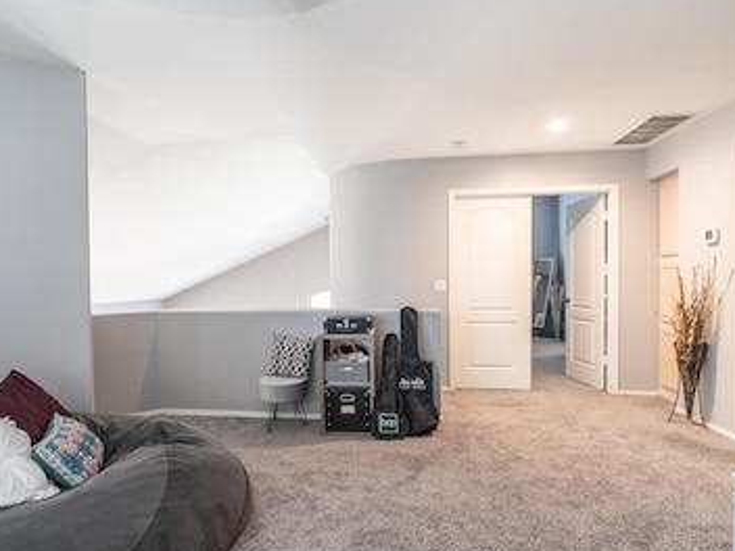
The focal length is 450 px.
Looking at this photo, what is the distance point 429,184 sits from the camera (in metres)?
4.72

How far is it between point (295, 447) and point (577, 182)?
366 cm

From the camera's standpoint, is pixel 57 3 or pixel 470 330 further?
pixel 470 330

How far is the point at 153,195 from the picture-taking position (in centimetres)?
467

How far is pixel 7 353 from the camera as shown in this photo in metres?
2.59

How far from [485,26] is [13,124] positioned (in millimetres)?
2700

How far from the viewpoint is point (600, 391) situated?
4.53 metres

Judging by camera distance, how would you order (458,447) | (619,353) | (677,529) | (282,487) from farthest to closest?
(619,353) > (458,447) > (282,487) > (677,529)

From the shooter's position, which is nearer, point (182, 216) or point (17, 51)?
point (17, 51)

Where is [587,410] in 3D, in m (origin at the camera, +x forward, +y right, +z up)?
(3.90, 1.92, -1.18)

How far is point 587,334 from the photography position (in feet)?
16.0

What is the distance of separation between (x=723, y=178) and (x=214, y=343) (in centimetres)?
419

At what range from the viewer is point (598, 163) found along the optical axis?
4.50m

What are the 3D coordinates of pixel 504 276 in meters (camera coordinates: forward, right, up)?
(4.74, 1.45, -0.02)

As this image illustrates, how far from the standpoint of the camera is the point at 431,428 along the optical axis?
3301 mm

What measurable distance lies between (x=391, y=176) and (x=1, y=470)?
157 inches

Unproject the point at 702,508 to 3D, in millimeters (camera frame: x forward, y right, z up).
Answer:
(2208, 1661, -1157)

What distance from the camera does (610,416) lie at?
3705mm

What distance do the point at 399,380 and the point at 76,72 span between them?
9.64 feet

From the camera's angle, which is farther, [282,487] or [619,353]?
[619,353]

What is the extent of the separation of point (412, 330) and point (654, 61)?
90.7 inches

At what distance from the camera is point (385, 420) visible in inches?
127

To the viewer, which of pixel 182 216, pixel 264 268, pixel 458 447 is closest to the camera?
pixel 458 447
